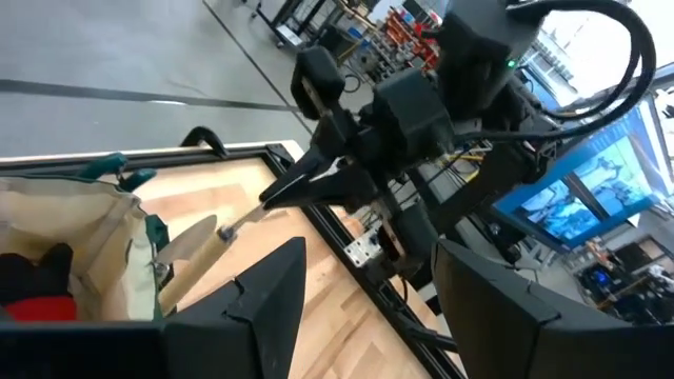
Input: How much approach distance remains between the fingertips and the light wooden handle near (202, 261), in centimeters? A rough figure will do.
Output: 15 centimeters
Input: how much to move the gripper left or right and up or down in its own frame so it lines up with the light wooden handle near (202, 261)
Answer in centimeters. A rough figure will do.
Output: left by 12 centimeters, then down by 9 centimeters
